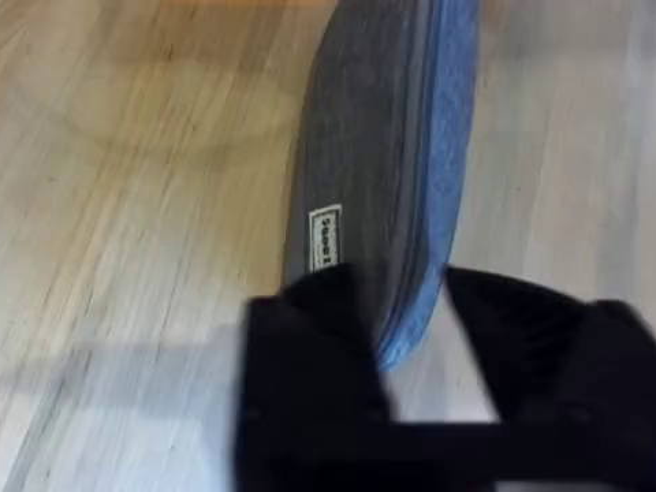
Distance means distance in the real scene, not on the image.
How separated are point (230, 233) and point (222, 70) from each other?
0.102 meters

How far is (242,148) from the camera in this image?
288 millimetres

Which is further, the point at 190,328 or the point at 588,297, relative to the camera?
the point at 588,297

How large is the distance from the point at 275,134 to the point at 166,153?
6.5 centimetres

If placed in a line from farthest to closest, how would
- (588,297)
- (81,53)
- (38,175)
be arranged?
(588,297), (81,53), (38,175)

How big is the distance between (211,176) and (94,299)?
0.301ft

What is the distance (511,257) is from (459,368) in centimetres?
7.4

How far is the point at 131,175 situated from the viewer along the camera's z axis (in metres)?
0.270

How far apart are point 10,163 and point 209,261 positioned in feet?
0.396

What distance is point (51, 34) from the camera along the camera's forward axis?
0.281 meters

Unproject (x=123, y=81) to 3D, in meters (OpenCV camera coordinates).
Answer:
(-0.119, -0.096, 0.283)

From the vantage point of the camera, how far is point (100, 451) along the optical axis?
0.233 metres

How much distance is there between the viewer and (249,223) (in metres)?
0.277

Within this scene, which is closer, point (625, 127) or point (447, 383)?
point (447, 383)

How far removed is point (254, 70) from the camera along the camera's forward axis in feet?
0.991

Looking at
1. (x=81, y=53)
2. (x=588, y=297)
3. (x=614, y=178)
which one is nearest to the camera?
(x=81, y=53)

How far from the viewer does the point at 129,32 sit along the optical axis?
291 millimetres

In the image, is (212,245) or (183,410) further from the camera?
(212,245)

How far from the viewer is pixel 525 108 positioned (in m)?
0.334

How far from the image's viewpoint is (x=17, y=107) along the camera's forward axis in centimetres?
26.6

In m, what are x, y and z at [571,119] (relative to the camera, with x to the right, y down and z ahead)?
(0.158, -0.082, 0.339)

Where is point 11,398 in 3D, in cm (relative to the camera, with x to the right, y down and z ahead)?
(-15.4, 7.4, 23.0)

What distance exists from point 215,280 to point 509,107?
0.715 ft
